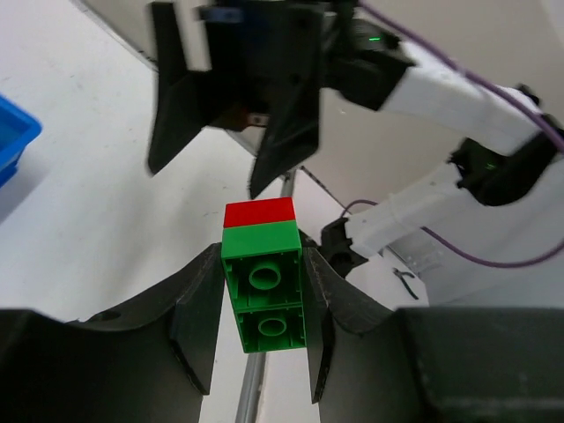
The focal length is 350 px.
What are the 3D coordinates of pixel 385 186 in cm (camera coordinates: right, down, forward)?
(28.0, -7.2, 87.8)

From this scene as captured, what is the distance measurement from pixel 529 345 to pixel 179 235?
0.518 m

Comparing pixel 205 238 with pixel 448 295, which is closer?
pixel 205 238

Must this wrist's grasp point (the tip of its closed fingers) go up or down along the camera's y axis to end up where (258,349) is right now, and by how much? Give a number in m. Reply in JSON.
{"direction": "down", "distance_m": 0.048}

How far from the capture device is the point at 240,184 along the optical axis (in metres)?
0.687

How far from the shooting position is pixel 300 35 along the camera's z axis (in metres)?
0.215

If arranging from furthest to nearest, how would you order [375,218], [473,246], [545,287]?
1. [545,287]
2. [473,246]
3. [375,218]

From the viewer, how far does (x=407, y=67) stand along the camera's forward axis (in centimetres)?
31.9

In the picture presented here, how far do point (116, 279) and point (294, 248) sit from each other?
35.7cm

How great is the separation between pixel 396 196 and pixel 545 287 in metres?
1.019

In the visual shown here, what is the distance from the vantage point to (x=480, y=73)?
66.7 centimetres

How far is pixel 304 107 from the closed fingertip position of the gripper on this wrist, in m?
0.139

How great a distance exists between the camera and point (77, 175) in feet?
1.477

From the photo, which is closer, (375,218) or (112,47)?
(375,218)

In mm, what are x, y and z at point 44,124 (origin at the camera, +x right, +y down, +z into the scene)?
(-304, -119, 451)

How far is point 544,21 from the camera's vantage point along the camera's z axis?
0.599m

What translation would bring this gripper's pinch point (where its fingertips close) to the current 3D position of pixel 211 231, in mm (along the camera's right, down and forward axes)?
(-100, 11, 425)

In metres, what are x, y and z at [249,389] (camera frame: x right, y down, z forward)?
(-0.036, 0.245, 0.481)

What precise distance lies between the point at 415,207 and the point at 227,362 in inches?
13.71

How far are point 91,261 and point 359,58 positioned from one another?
14.54 inches

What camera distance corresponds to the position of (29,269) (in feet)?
1.187

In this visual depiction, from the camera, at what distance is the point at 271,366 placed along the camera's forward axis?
0.524 m

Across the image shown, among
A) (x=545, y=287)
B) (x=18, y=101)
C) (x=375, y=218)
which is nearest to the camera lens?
(x=18, y=101)

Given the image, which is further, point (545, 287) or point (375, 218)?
point (545, 287)

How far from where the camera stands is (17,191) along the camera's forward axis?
389 millimetres

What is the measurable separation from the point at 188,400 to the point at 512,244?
47.19 inches

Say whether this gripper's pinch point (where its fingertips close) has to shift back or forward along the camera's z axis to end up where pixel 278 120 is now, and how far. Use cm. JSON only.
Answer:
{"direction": "forward", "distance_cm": 7.9}
